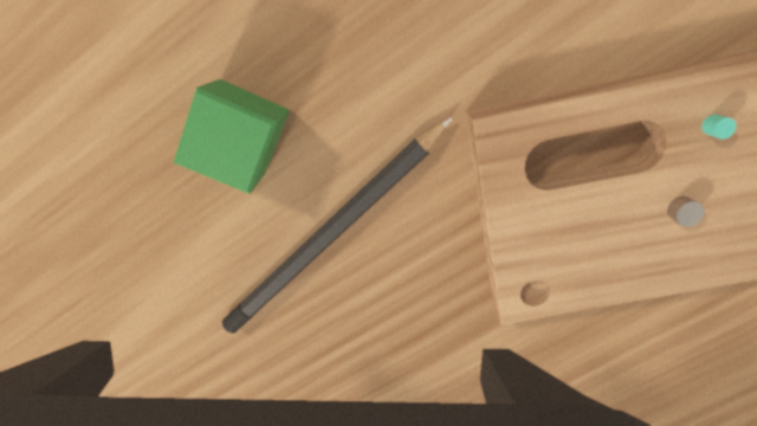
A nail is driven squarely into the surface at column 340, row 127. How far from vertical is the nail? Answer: 0 degrees.
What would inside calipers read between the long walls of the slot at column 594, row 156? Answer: 0.019 metres.
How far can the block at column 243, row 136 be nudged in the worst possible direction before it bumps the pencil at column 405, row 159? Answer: 0.029 metres.
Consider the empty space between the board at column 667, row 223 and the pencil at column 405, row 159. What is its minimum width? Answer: 0.005 metres.
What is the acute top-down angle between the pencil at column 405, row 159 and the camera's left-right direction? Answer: 44 degrees.
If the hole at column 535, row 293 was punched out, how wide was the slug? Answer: 0.012 metres.
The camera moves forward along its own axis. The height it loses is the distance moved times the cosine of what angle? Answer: 21 degrees.
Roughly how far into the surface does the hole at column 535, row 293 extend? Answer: 0.005 metres.
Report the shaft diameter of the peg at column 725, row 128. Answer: 0.007 metres.
